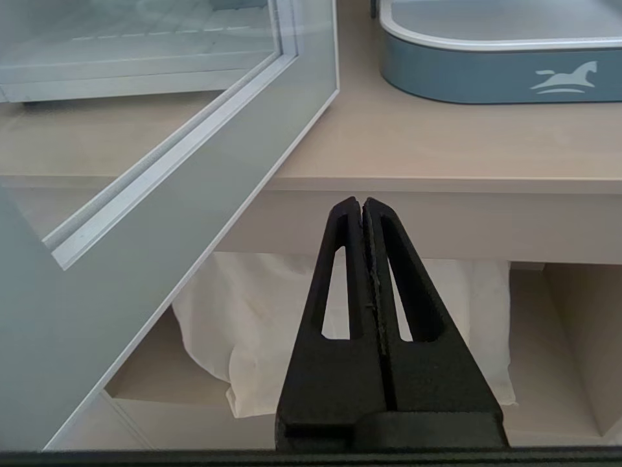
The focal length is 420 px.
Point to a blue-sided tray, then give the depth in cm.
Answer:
(549, 58), 37.5 cm

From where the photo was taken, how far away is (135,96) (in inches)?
18.98

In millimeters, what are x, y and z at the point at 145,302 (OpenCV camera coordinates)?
(-80, 33, 208)

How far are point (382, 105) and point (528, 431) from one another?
561 mm

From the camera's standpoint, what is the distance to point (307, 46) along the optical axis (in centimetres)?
35.5

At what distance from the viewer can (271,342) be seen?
68.2cm

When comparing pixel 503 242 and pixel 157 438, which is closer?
pixel 503 242

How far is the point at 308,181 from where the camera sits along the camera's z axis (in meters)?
0.352

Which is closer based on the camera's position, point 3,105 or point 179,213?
point 179,213

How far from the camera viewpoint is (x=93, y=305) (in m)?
0.180

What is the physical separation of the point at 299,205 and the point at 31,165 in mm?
255

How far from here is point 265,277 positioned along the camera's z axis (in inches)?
24.05

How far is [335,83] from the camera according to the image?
0.417 metres

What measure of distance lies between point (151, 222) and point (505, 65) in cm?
34.5

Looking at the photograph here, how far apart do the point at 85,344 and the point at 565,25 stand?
63.4 centimetres

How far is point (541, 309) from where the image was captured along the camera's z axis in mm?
792

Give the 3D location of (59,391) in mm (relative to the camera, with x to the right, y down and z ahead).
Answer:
(-99, 62, 169)

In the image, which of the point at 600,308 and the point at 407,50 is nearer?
the point at 407,50

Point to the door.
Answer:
[105,194]
